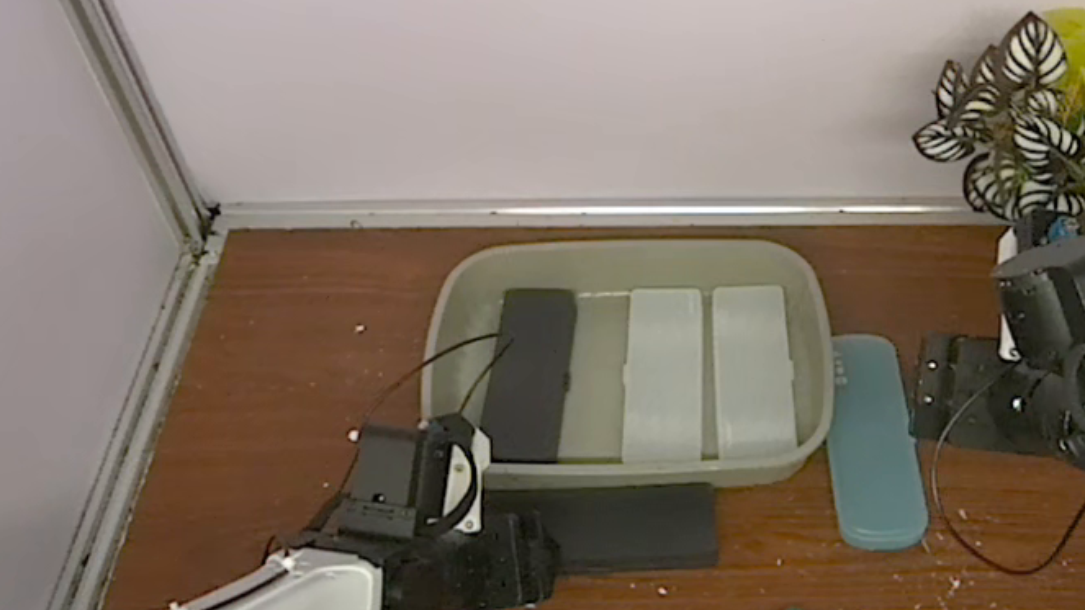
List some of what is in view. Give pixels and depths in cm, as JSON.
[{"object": "teal blue pencil case", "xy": [876, 445], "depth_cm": 104.0}]
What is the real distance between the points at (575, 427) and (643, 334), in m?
0.110
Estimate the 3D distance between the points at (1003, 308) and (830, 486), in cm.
42.8
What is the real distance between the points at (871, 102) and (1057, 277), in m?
0.600
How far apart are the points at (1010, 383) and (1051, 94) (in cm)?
36.0
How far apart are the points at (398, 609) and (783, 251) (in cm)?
54.9
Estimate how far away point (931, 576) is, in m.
0.974
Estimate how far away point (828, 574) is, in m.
0.979
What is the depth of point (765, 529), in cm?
100.1
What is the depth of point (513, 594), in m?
0.849
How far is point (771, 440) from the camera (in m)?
1.017
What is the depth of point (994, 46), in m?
0.984
